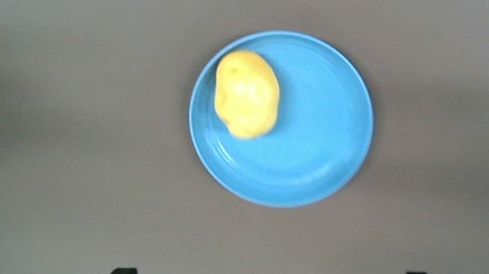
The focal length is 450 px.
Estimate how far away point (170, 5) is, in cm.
47.7
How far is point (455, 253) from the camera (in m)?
0.56
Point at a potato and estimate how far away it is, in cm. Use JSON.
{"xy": [246, 93], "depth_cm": 45.3}
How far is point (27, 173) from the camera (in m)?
0.54
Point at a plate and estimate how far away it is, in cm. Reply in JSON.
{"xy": [315, 148], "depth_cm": 51.8}
